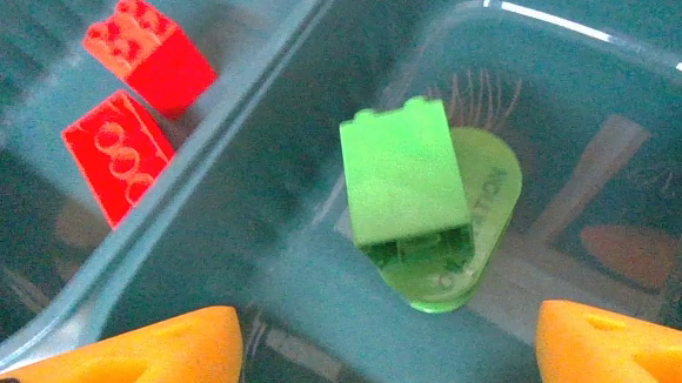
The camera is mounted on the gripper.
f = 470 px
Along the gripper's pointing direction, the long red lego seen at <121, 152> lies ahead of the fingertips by 10 centimetres.
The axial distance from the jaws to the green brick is 4 centimetres.
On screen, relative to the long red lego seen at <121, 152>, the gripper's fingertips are lower.
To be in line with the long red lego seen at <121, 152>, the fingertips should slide 11 centimetres left.
